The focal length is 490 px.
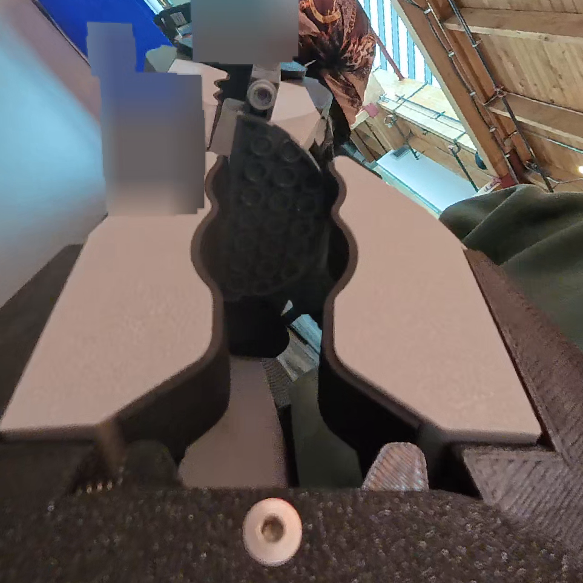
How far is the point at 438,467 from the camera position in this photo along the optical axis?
0.070m

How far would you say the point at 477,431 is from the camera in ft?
0.224

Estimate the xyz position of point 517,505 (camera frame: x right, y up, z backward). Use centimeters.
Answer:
(2.5, -2.3, -6.2)

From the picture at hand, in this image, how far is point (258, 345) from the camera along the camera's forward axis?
15.58 inches

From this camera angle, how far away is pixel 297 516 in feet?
0.185

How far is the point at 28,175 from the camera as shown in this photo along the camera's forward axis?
27.2 centimetres

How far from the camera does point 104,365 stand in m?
0.072

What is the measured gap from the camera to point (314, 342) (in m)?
0.583

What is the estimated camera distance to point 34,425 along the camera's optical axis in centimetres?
6.6

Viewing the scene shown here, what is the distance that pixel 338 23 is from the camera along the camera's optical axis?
366 millimetres
